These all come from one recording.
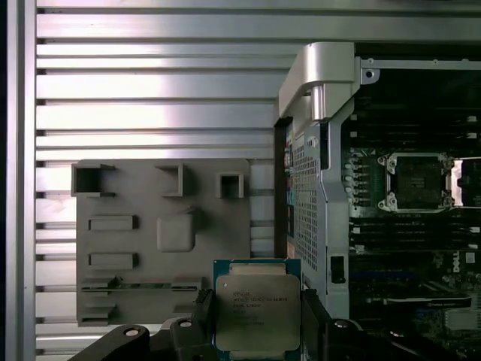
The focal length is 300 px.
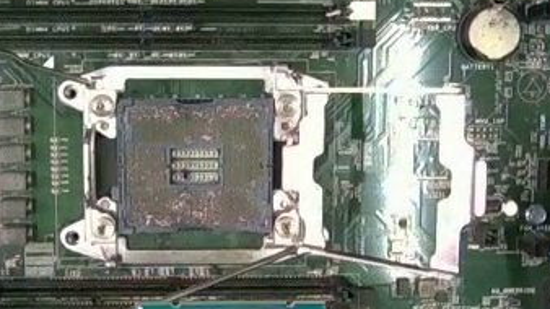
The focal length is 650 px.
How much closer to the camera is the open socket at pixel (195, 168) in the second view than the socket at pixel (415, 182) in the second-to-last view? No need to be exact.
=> 124mm
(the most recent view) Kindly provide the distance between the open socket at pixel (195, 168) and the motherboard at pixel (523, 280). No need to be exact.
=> about 139mm
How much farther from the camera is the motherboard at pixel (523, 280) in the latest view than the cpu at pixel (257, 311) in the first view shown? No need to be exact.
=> 109mm
